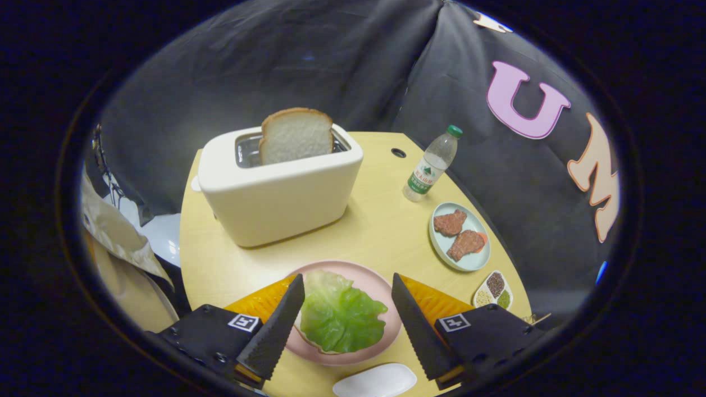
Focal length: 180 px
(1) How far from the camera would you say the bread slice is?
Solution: Around 21.6cm.
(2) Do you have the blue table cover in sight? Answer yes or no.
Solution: No.
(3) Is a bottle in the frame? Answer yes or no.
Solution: Yes.
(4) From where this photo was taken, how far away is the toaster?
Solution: Around 20.4cm.
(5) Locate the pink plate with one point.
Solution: 378,283
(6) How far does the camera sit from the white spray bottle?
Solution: I don't see the white spray bottle anywhere in the frame.
